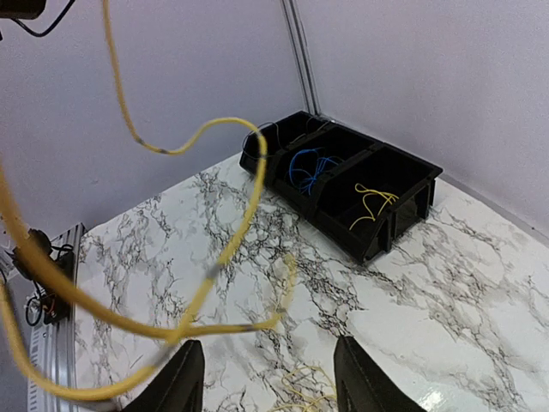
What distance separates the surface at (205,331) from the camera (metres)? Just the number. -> 0.368
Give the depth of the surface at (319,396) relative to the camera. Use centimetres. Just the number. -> 26.9
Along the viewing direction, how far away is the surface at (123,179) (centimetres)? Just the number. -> 70.3
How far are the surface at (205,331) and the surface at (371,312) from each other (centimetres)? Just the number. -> 21.8
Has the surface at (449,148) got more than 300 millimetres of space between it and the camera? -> yes
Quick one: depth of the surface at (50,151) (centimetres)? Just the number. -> 57.9
